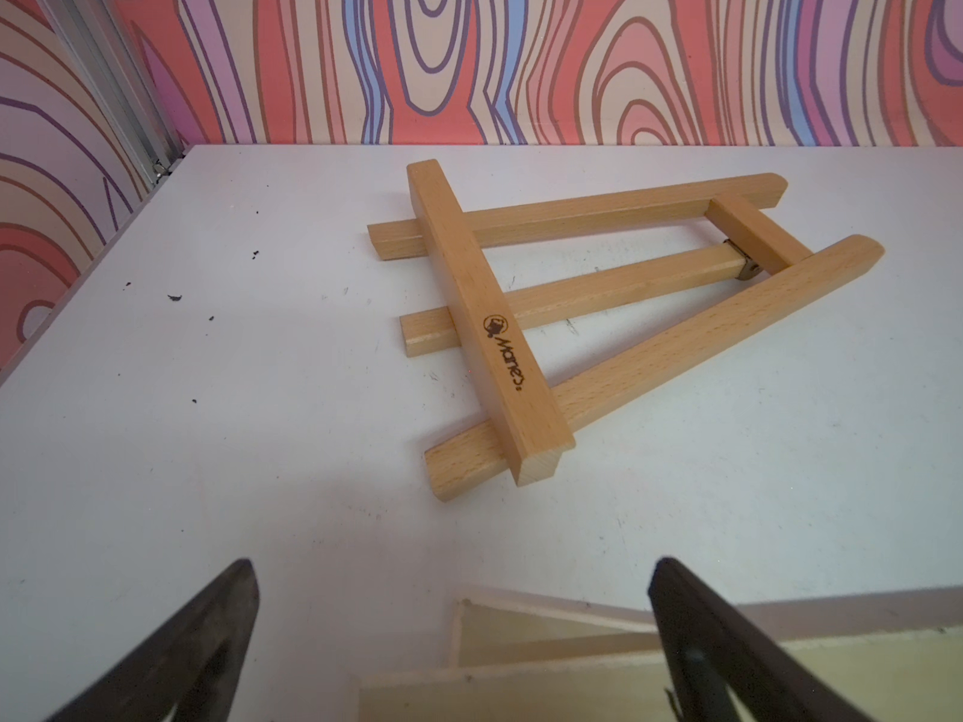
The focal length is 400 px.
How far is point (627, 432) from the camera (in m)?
0.196
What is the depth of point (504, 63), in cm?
36.2
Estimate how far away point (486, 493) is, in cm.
17.8
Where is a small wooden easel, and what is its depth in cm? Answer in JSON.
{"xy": [521, 440], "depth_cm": 14.2}
